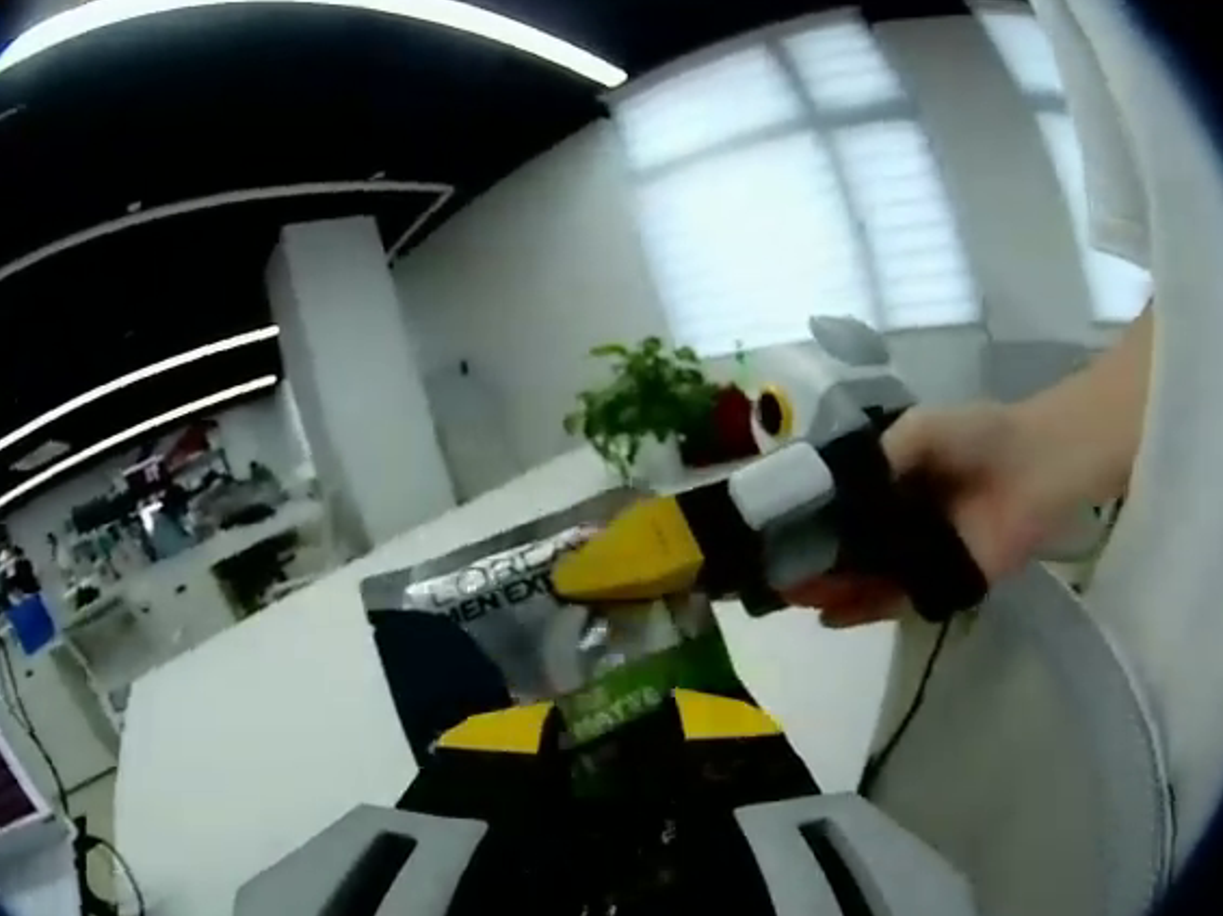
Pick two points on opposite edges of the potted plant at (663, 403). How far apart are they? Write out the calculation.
Real span ~ 45.5 cm
Edges: (563, 422), (738, 389)
Span in pixels = sqrt((738 - 563)**2 + (422 - 389)**2) = 178 px
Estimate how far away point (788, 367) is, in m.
0.19
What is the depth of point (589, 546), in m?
0.14
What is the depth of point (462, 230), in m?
3.13
